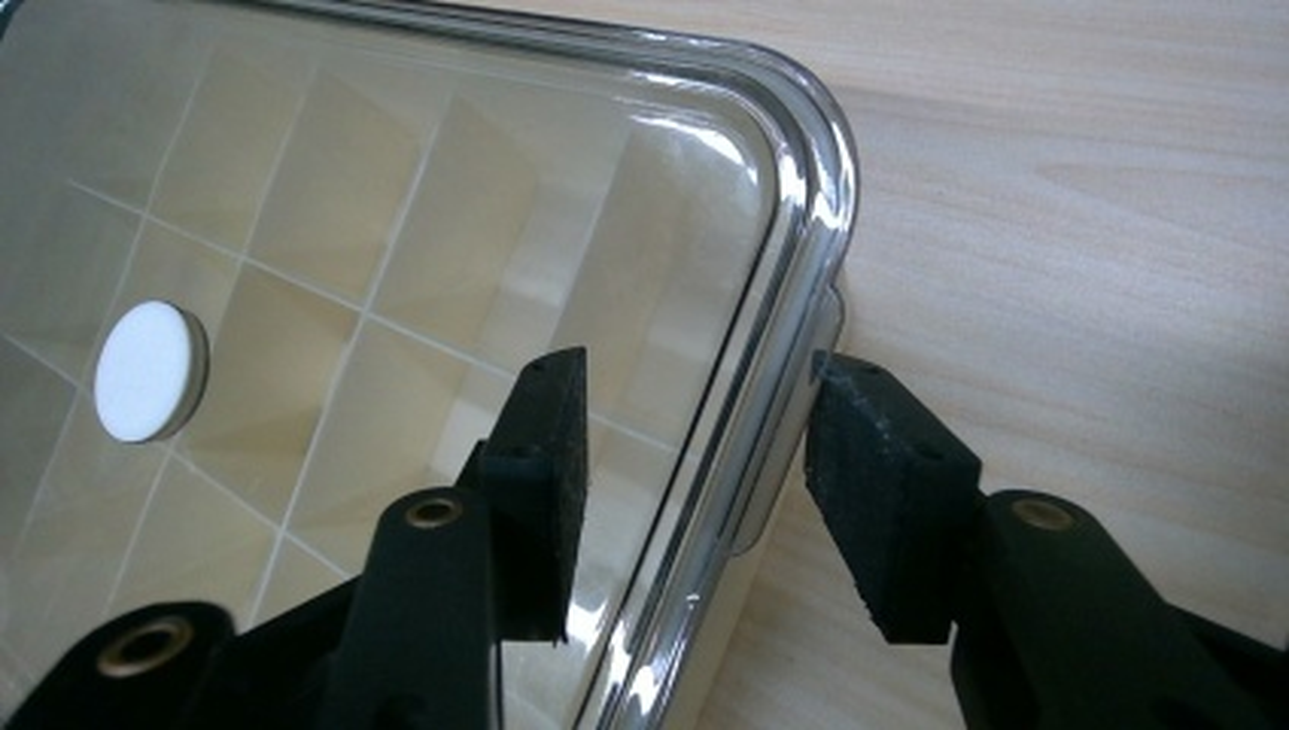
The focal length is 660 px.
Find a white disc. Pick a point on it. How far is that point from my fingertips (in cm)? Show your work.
Where the fingertips would meet: pixel (695, 415), depth ≈ 11.2 cm
White disc: pixel (147, 366), depth ≈ 15.6 cm
Forward = object depth - fingertip depth = 15.6 - 11.2 = 4.4 cm
Right of the fingertips ≈ -12.7 cm
Down from the fingertips ≈ -0.8 cm
Total distance = sqrt(forward^2 + right^2 + down^2) = sqrt(4.4^2 + (-12.7)^2 + (-0.8)^2) = 13.5 cm
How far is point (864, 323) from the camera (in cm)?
17.1
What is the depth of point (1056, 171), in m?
0.16
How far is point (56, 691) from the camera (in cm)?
5.3
